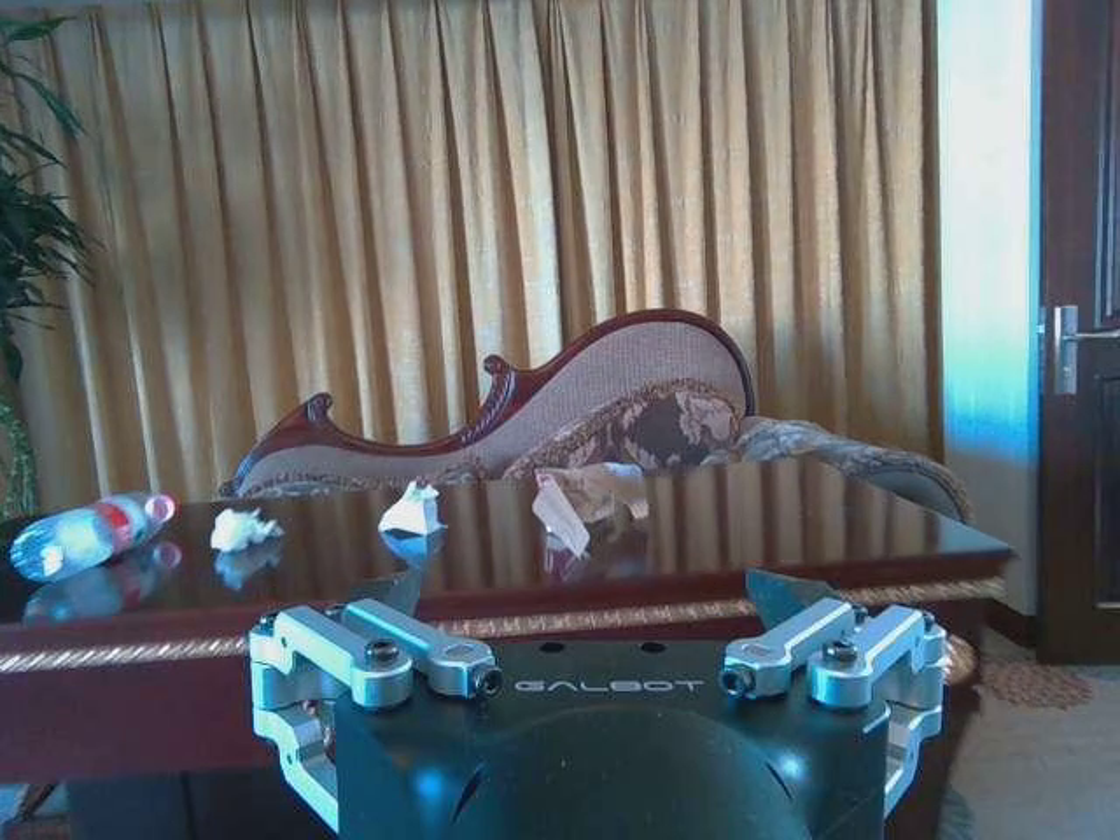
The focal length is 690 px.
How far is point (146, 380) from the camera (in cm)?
266.9
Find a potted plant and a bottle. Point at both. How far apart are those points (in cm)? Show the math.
Potted plant: at (41, 237), depth ≈ 224.1 cm
Bottle: at (63, 543), depth ≈ 66.7 cm
Gap in the image plane ≈ 141.4 cm
Depth gap = 224.1 − 66.7 = 157.4 cm
Straight-line distance = √(gap in the image plane² + depth gap²) = √(141.4² + 157.4²) = 211.6 cm
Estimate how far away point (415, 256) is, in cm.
265.1
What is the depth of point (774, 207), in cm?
270.1
